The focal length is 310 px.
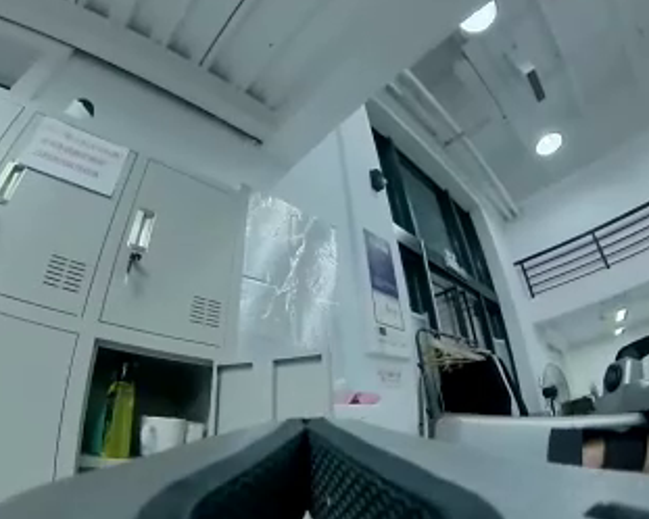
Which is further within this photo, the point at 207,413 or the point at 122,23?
the point at 122,23

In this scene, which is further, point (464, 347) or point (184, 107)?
point (464, 347)

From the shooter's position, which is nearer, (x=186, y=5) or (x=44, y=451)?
(x=44, y=451)

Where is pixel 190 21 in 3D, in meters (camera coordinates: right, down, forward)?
(-0.657, -1.227, 1.303)

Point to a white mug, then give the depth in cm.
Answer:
(165, 434), 55.5 cm

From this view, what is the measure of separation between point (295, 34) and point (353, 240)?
4.158ft

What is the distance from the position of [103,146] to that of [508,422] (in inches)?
33.60

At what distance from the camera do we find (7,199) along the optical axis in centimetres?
43.0

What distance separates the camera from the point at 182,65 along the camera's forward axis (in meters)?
1.439

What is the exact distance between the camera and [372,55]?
1.349 metres

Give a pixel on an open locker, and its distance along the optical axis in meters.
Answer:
(174, 372), 0.719 meters

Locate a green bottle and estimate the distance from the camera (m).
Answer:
(122,417), 0.508 m

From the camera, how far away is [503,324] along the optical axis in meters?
4.660

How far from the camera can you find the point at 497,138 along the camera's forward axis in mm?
4884

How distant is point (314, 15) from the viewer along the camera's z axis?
137.3 centimetres

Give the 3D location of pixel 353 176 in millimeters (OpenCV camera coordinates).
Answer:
(234, -659, 2445)

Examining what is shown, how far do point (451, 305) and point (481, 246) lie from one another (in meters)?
2.394

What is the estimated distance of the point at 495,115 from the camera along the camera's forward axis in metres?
4.544

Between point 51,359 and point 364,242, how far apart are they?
1.895 metres

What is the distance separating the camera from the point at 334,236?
1.256 metres
